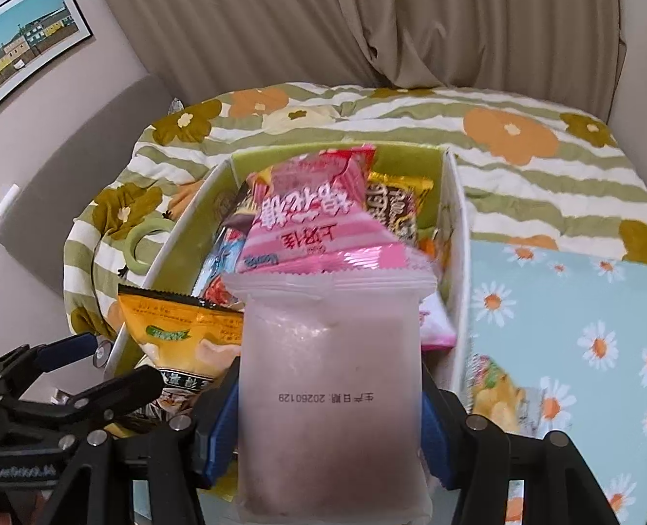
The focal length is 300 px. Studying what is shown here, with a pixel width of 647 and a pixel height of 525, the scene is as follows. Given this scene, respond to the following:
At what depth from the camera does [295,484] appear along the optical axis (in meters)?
0.07

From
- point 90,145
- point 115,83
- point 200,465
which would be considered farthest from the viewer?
point 115,83

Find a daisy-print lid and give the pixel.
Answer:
[583,335]

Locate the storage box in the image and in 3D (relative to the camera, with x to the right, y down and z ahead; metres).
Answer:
(459,247), at (0.096, -0.012, 0.196)

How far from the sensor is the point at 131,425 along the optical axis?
0.15 meters

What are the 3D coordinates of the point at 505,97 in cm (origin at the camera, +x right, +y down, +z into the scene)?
(67.6, -64.1, 84.7)

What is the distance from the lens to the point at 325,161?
0.20 metres

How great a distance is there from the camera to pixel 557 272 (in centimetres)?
27.9

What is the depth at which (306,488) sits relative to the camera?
74 millimetres

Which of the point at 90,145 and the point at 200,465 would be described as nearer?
the point at 200,465

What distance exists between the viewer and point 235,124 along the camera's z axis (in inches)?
40.02

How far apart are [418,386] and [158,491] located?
8.0 cm

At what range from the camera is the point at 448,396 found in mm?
82

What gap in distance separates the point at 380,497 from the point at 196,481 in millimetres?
55

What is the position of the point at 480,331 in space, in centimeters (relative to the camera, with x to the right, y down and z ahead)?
(15.6, 6.6, 26.3)

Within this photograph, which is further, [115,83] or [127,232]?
[115,83]

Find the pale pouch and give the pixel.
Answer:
[330, 394]

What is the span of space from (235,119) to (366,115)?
0.50 metres

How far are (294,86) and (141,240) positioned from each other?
2.861 ft

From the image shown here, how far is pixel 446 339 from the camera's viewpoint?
0.16 m
